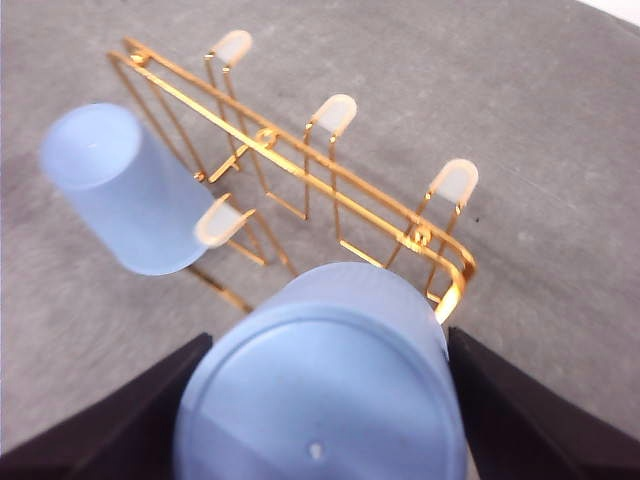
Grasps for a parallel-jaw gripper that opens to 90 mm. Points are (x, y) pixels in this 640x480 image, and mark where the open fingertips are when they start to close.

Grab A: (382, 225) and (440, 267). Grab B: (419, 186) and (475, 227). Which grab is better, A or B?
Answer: B

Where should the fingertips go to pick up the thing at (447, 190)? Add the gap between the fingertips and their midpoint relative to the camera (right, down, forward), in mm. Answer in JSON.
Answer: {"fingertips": [[410, 190], [478, 221]], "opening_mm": 43, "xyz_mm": [68, -19, 267]}

